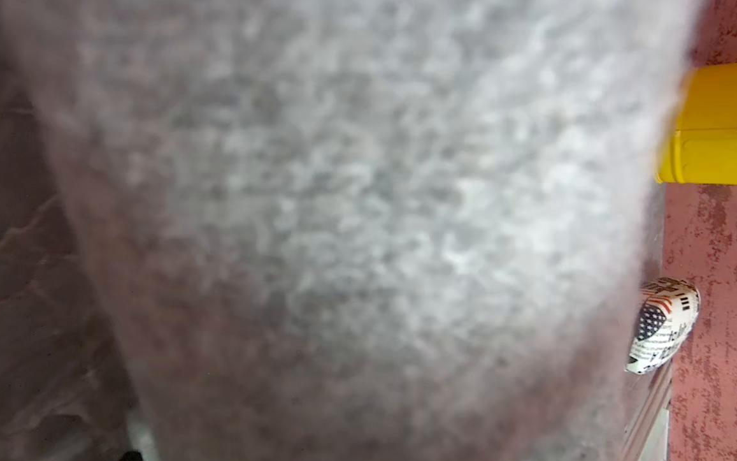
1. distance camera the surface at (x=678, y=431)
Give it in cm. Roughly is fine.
61 centimetres
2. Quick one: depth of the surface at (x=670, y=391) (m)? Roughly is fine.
0.59 metres
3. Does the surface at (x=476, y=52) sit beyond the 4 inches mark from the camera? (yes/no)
no
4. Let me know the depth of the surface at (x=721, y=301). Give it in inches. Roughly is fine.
21 inches
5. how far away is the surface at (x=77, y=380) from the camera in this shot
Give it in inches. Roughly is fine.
3 inches
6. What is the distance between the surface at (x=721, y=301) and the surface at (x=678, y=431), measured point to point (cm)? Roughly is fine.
18 centimetres
